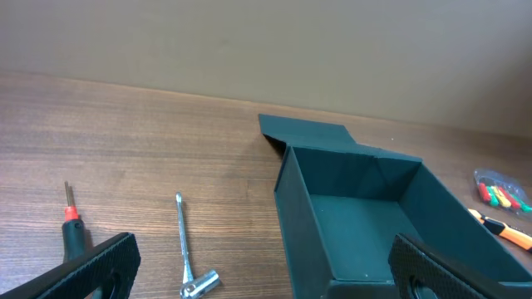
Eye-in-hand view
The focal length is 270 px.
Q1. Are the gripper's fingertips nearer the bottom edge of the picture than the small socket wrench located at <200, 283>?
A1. no

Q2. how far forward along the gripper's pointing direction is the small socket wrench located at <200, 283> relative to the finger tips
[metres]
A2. 0.091 m

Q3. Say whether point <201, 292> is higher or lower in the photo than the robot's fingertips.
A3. lower

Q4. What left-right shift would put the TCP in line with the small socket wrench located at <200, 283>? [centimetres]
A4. 5.8 cm to the left

